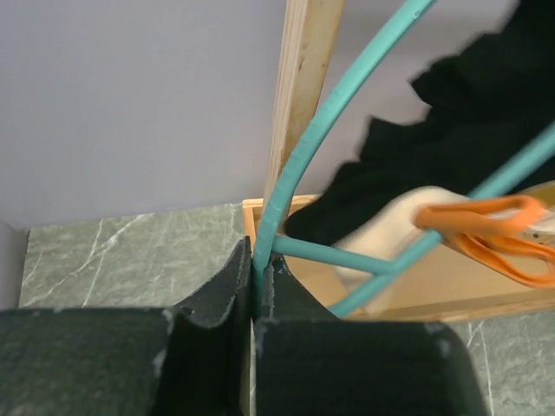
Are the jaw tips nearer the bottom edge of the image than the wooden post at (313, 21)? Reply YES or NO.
YES
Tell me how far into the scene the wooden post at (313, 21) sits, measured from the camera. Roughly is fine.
about 6 in
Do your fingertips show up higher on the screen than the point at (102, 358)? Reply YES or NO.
YES
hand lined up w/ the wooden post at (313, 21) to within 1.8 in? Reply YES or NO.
NO
